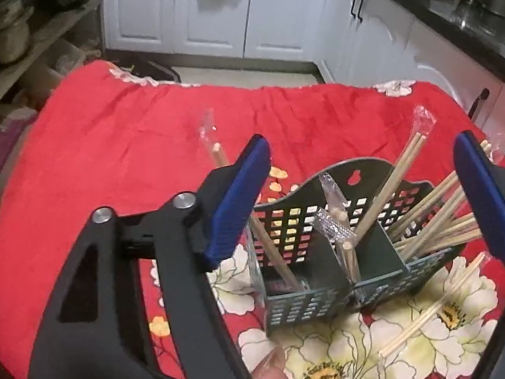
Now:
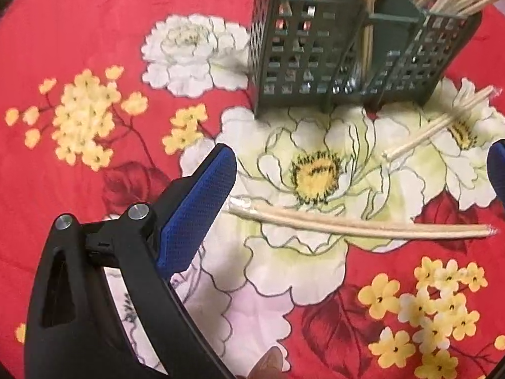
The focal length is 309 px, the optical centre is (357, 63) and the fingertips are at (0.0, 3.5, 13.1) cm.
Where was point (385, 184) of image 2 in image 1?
[381, 378]
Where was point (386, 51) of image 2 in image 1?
[375, 287]
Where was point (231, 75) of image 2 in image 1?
[239, 299]
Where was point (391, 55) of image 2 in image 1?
[380, 288]
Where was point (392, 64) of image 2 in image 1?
[382, 290]
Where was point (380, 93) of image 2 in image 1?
[374, 301]
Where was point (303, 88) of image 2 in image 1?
[305, 315]
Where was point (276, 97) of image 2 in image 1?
[282, 324]
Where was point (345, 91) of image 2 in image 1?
[343, 305]
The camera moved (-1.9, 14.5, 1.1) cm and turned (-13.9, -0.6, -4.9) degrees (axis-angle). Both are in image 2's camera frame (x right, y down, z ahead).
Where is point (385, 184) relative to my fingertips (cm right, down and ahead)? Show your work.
Match in image 1: (381, 378)
Lens distortion: too large to triangulate
Depth ≈ 21.7 cm
Right of the camera ≈ 2.1 cm
Down from the camera ≈ 9.0 cm
Offset = (right, down, depth) - fingertips = (2.1, 9.0, 21.7) - (0.0, 3.5, 13.1) = (2.1, 5.5, 8.6) cm
Between the fingers? no
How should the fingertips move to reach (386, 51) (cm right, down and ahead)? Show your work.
Match in image 1: (375, 287)
Lens distortion: too large to triangulate
Depth ≈ 24.2 cm
Right of the camera = (x - centre x) * depth / focal length = (386 - 357) * 24.2 / 309 = 2.3 cm
Down from the camera = (y - centre y) * depth / focal length = (51 - 63) * 24.2 / 309 = -0.9 cm
Offset = (right, down, depth) - fingertips = (2.3, -0.9, 24.2) - (0.0, 3.5, 13.1) = (2.3, -4.4, 11.1) cm
Between the fingers? no
